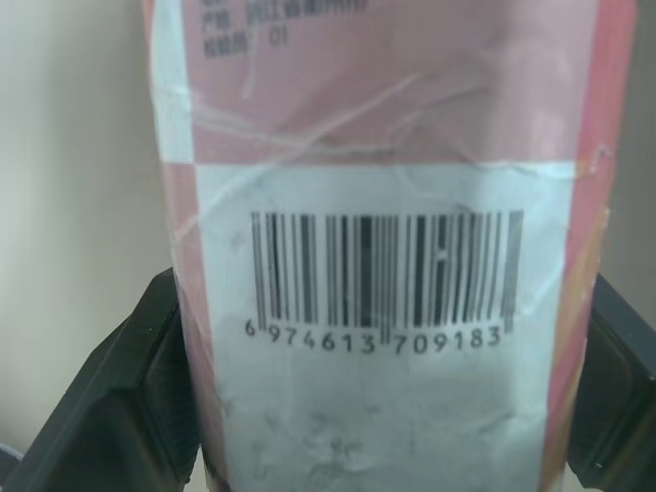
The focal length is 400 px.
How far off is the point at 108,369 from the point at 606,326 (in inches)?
2.91

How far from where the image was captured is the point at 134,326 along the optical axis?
0.207 ft

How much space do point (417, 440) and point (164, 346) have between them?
3.9 cm

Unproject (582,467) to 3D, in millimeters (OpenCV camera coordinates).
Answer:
(41, 36, 64)

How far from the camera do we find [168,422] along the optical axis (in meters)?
0.06

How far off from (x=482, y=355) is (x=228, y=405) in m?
0.04

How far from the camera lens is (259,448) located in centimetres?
5.6

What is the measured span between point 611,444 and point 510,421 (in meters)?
0.02

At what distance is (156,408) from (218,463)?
0.01 metres

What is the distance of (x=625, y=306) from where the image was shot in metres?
0.06

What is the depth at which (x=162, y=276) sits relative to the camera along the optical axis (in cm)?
7.1

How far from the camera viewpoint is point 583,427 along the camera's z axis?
0.06 metres

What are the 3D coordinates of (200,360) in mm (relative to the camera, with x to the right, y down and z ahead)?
(-18, 16, 57)

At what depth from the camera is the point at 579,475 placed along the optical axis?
0.07 m

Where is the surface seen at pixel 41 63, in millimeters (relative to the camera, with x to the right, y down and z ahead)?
(-80, -50, 111)

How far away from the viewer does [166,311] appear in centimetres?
6.4

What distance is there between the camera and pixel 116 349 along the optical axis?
0.06 metres

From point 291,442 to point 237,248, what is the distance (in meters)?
0.03
